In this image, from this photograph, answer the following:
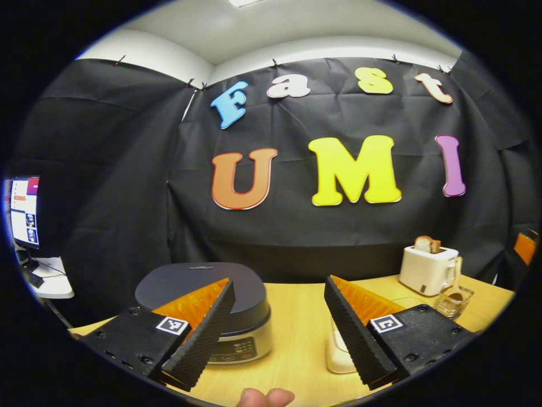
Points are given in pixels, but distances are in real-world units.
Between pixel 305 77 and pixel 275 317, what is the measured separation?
3.902ft

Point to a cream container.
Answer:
[338, 353]

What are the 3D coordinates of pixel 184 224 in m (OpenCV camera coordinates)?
(-0.438, 0.117, 0.831)

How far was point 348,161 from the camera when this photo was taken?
0.611 m

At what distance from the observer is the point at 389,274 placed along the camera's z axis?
0.582m

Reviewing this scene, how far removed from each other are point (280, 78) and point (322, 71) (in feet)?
0.796

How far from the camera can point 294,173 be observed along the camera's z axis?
2.300 feet

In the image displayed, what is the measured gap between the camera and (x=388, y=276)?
0.575m

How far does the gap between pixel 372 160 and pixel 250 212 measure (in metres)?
0.540

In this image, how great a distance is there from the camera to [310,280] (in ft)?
2.133

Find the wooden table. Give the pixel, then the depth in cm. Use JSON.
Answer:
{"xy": [294, 322], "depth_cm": 36.4}

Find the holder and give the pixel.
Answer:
(452, 299)

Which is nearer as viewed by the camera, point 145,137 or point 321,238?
point 321,238

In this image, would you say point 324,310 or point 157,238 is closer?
point 324,310

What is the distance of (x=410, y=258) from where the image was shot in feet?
1.478

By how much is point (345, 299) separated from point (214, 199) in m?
0.760

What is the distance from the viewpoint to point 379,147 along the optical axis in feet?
1.868

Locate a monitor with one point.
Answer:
(24, 210)

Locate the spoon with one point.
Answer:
(455, 277)

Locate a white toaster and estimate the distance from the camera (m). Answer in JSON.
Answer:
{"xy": [427, 268], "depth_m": 0.345}

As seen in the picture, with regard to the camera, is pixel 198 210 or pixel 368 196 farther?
pixel 198 210

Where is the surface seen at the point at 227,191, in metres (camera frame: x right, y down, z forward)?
(-0.193, -0.061, 0.781)

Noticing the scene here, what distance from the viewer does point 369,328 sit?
6.1 cm
